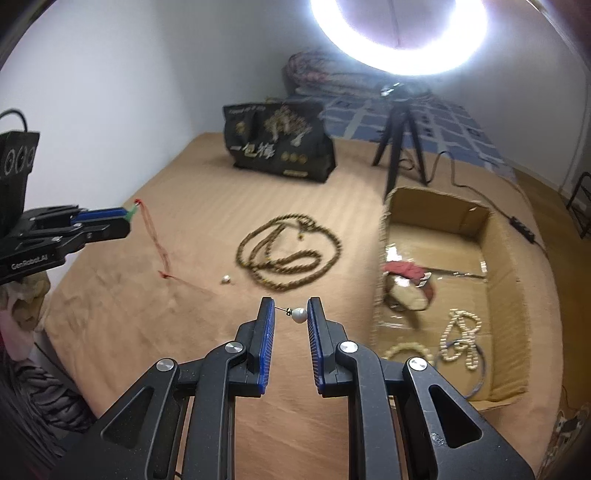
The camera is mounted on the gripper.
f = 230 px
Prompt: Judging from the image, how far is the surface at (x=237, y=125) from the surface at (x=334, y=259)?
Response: The straight-line distance between the surface at (x=237, y=125) and the surface at (x=334, y=259) is 13.4 in.

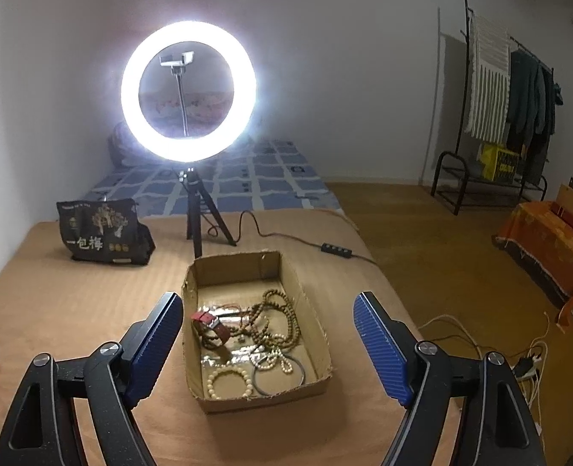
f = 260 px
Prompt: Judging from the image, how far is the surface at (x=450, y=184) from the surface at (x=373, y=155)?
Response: The straight-line distance between the surface at (x=450, y=184) and the surface at (x=373, y=155) is 33.6 in.

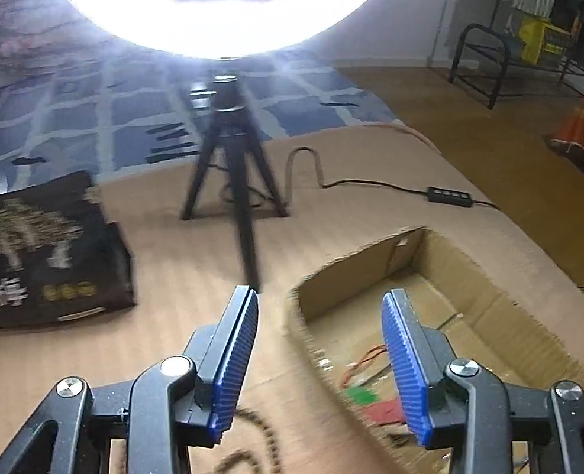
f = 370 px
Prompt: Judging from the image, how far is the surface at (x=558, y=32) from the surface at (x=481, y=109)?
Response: The straight-line distance between the surface at (x=558, y=32) and the surface at (x=481, y=109) is 32.5 in.

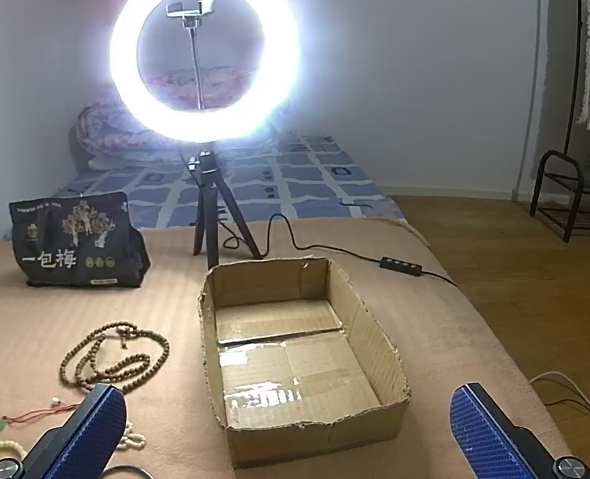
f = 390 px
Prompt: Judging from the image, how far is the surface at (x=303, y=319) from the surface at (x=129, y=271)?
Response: The straight-line distance between the surface at (x=303, y=319) and the surface at (x=129, y=271) is 10.7 in.

